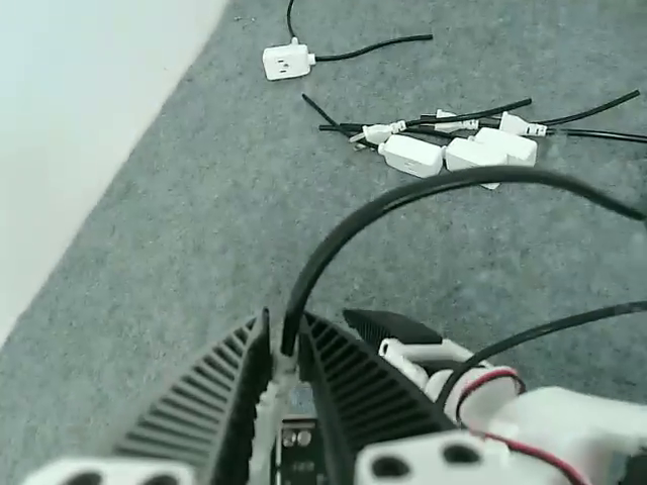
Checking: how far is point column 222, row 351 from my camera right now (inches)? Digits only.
4.2
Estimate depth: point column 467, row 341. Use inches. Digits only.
15.8
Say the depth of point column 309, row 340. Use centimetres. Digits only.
11.6
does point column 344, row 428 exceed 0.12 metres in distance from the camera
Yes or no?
no
